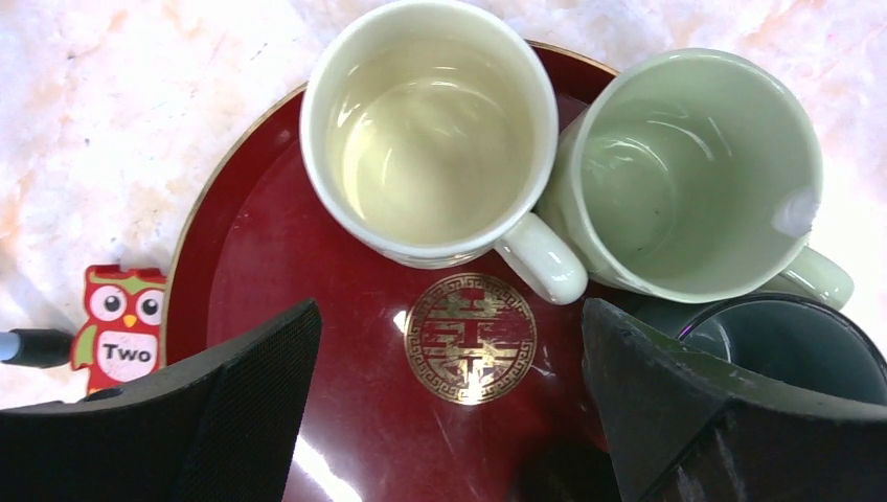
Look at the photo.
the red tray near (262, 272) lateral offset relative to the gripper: left: 4.0 inches
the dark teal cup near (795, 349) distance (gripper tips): 5.8 inches
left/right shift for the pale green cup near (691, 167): right: 4.5 inches
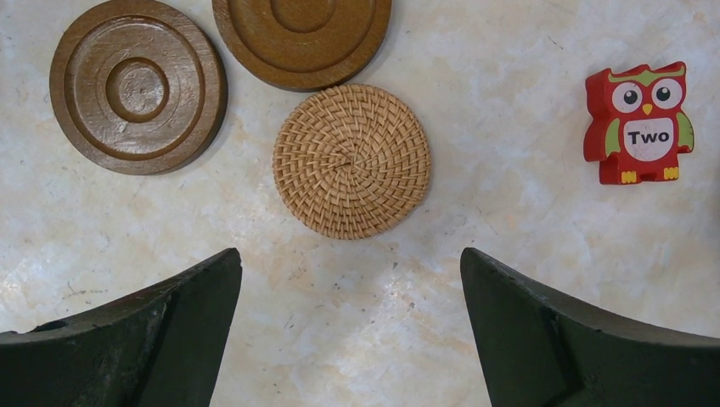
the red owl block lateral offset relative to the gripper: right: 6.7 inches
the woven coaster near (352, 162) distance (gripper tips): 3.8 inches
